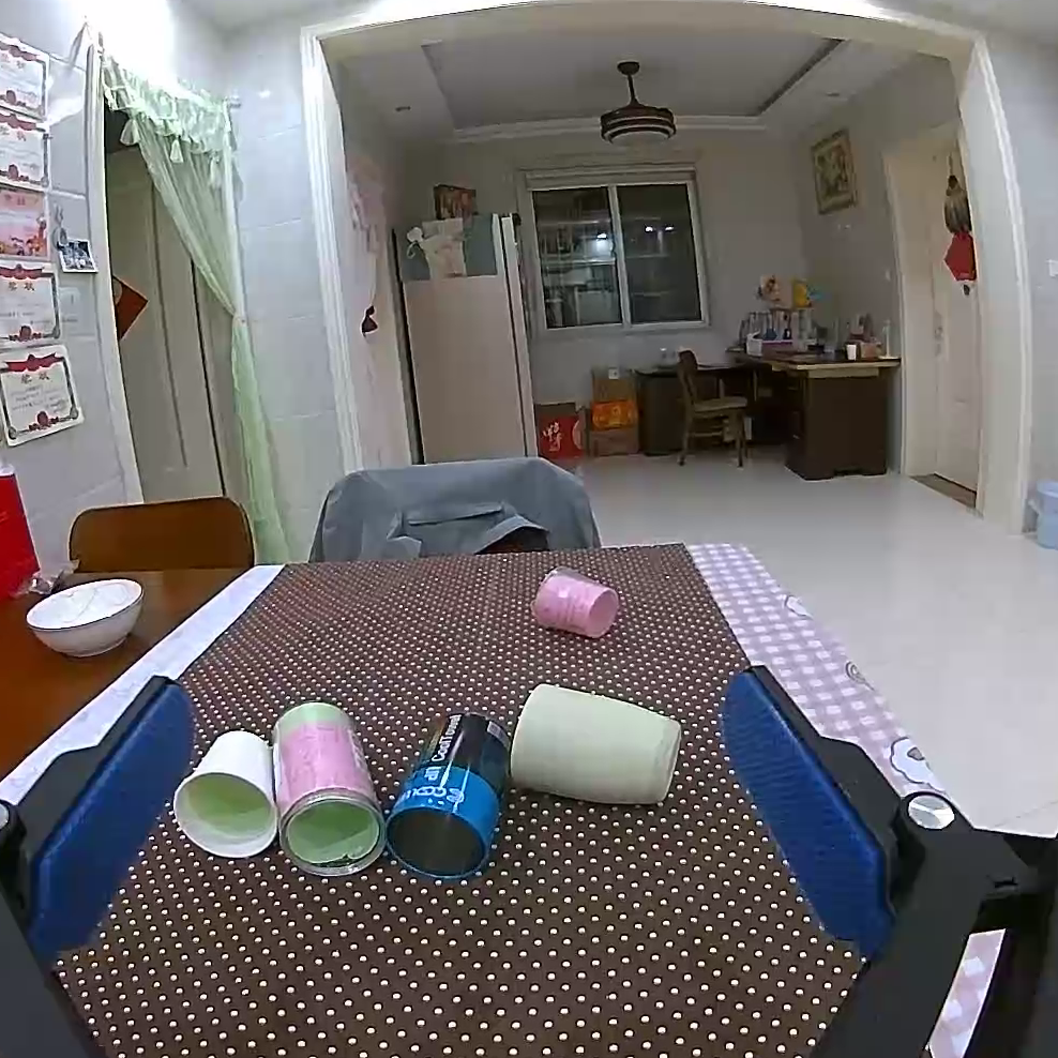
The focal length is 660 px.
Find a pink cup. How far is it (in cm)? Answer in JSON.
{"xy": [571, 600], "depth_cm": 66.6}
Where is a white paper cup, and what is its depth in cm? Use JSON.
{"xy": [226, 803], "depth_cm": 40.9}
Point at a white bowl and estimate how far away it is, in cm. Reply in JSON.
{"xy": [71, 634], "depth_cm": 69.6}
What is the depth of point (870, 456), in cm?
357.1
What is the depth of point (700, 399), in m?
4.568
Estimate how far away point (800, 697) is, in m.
0.500
